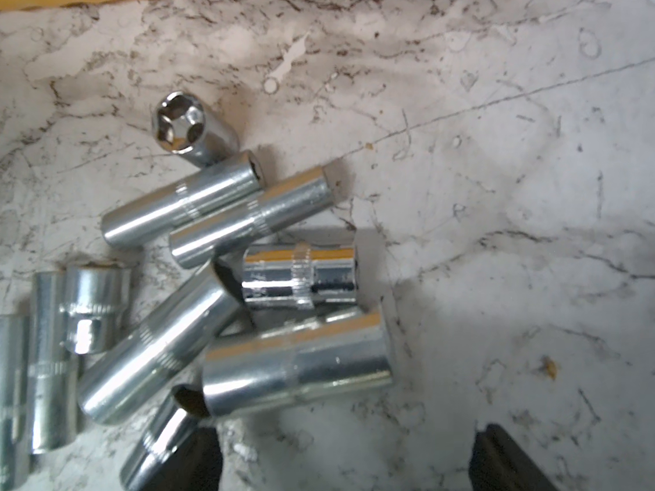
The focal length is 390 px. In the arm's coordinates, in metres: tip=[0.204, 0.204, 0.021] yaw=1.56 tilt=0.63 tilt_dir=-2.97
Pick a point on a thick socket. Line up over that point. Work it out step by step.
Thick socket: pixel (298, 370)
Going straight down, the gripper lands at: (356, 437)
Gap right in the image ≈ -0.013 m
Gap up in the image ≈ 0.019 m
Image right, in the arm's axes = (cos(yaw), sin(yaw)) = (cos(1.56), sin(1.56)) = (0.011, 1.000)
Image up, in the arm's axes = (-sin(yaw), cos(yaw)) = (-1.000, 0.011)
Move = gap right * image right + gap up * image up = -0.013 * (0.011, 1.000) + 0.019 * (-1.000, 0.011) = (-0.019, -0.013) m
New position = tip + move = (0.204, 0.204) + (-0.019, -0.013) = (0.185, 0.191) m
Distance to move = sqrt((-0.019)^2 + (-0.013)^2) = 0.023 m
Lined up before the move (within 0.02 m)? 0.023 >= 0.02, so no
